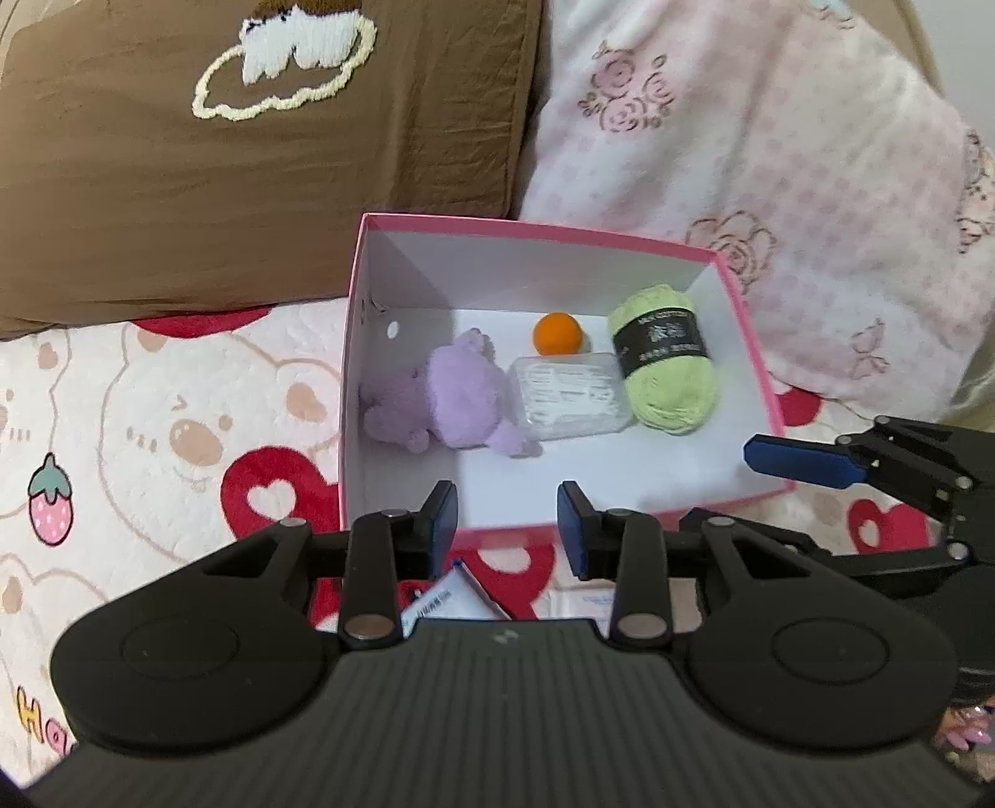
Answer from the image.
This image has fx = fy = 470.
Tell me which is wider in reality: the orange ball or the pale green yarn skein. pale green yarn skein
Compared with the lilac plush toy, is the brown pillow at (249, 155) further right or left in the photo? left
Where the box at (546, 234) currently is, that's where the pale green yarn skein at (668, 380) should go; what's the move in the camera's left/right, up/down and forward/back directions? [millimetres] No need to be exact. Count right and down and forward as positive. (-93, -103, -16)
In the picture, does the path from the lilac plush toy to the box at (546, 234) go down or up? up
